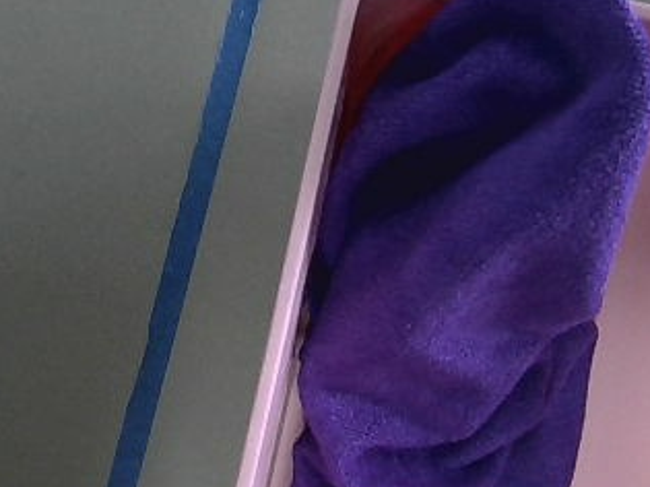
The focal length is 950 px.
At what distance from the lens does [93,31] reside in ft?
1.124

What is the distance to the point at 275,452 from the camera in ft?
1.030

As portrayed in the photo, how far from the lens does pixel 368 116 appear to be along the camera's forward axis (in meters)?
0.269

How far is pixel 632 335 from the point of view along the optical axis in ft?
1.124

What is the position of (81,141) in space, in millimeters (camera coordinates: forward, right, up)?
(341, -88, 37)

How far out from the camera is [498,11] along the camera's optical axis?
9.35 inches

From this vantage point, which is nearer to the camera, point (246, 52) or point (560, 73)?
point (560, 73)

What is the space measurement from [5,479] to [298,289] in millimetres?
157

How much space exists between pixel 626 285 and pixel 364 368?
118mm

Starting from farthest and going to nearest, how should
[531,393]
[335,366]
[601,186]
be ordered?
[531,393] → [335,366] → [601,186]

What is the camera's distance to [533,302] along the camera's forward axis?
269 mm

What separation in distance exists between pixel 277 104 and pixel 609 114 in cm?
14.8

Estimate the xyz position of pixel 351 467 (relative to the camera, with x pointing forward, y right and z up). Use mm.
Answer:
(291, 8, -68)

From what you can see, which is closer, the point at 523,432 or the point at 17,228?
the point at 523,432

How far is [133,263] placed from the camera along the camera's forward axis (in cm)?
34.0

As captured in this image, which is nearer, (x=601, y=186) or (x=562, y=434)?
(x=601, y=186)

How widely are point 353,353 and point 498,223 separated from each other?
0.201 feet

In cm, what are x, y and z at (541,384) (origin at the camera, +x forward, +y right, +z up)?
(31.0, 6.9, -4.5)

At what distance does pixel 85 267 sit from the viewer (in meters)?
0.339

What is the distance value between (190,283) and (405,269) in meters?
0.108

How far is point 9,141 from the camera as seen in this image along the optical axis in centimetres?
34.0

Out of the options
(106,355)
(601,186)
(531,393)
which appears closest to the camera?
(601,186)

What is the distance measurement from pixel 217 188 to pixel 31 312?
80 mm
